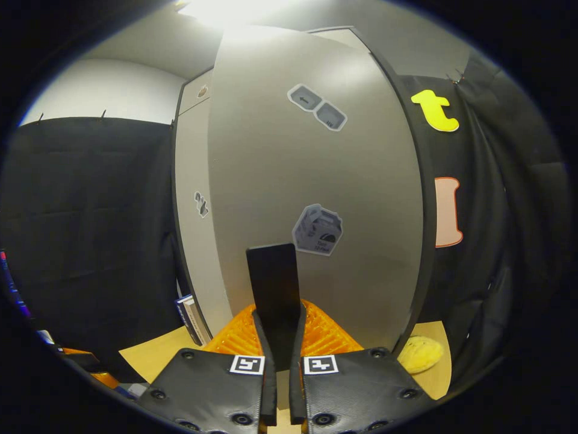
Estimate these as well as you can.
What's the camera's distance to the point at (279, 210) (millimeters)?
Depth: 139 millimeters.
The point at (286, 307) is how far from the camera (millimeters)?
113 millimeters or so.
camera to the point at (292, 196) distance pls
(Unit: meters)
That's 0.141 meters.
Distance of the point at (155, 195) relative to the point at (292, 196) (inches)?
I'd say 49.7 inches.
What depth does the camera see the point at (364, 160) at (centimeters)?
The point at (364, 160) sits about 14.7 centimeters away.
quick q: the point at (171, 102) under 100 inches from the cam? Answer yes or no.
Yes.
